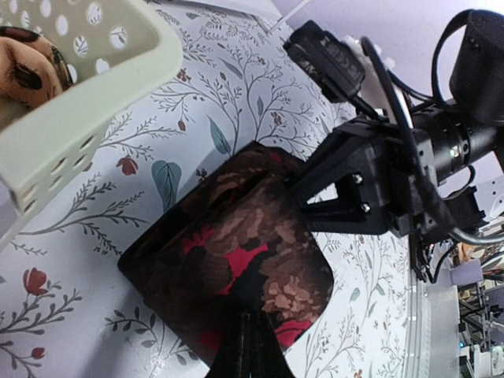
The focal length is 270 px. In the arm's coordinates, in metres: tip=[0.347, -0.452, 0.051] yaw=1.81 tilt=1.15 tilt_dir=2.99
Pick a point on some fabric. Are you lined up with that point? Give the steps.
Fabric: at (235, 248)
Spot straight below the gripper: (191, 323)
Error right in the picture ≈ -0.011 m (measured parallel to the ground, though from here the point appears right of the landing spot)
Error up in the picture ≈ 0.026 m
Picture right, in the arm's axes = (cos(yaw), sin(yaw)) = (cos(1.81), sin(1.81)) = (-0.237, 0.972)
Picture up, in the arm's axes = (-sin(yaw), cos(yaw)) = (-0.972, -0.237)
Move = error right · picture right + error up · picture up = -0.011 · (-0.237, 0.972) + 0.026 · (-0.972, -0.237) = (-0.023, -0.017) m
Target = tip + move = (0.347, -0.452) + (-0.023, -0.017) = (0.324, -0.469) m
Length of the move = √((-0.023)² + (-0.017)²) = 0.029 m
Lined up (within 0.02 m)? 0.029 ≥ 0.02, so no
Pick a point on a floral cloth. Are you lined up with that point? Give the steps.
Floral cloth: at (75, 320)
Spot straight below the gripper: (191, 323)
Error right in the picture ≈ -0.058 m
Error up in the picture ≈ -0.007 m
Picture right, in the arm's axes = (cos(yaw), sin(yaw)) = (cos(1.81), sin(1.81)) = (-0.237, 0.972)
Picture up, in the arm's axes = (-sin(yaw), cos(yaw)) = (-0.972, -0.237)
Move = error right · picture right + error up · picture up = -0.058 · (-0.237, 0.972) + (-0.007) · (-0.972, -0.237) = (0.021, -0.055) m
Target = tip + move = (0.347, -0.452) + (0.021, -0.055) = (0.368, -0.507) m
Length of the move = √(0.021² + (-0.055)²) = 0.059 m
Lined up (within 0.02 m)? 0.059 ≥ 0.02, so no
